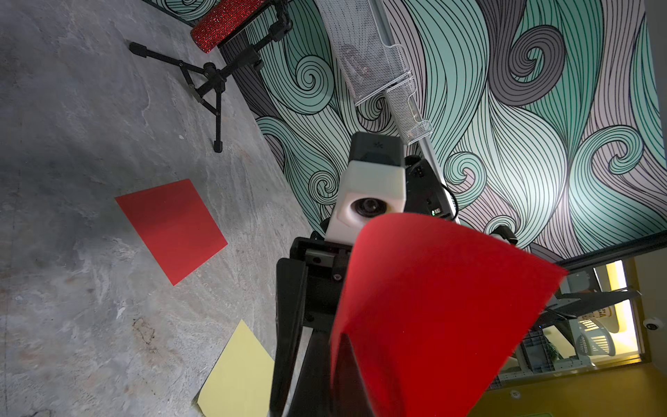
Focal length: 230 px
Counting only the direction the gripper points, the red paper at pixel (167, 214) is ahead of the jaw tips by 231 mm.
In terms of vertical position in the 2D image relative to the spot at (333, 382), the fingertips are further up.
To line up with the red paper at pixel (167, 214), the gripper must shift left.
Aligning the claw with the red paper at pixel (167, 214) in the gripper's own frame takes 227 mm to the left and 64 mm down.
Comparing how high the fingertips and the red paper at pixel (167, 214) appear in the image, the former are lower.
